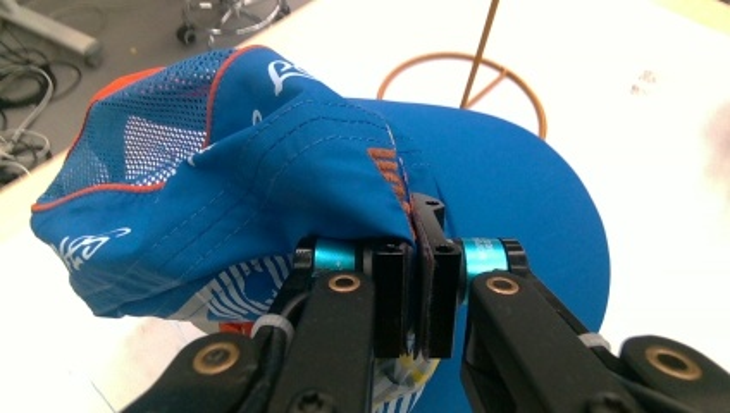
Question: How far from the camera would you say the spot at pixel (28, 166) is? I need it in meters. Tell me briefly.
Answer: Roughly 1.058 metres.

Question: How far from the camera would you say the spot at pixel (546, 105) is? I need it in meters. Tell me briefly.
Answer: Roughly 0.364 metres.

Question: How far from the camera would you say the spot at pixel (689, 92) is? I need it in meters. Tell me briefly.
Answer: Roughly 0.380 metres.

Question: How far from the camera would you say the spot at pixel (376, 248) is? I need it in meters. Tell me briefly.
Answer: Roughly 0.083 metres.

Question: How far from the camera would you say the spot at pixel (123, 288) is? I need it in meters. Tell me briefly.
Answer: Roughly 0.106 metres.

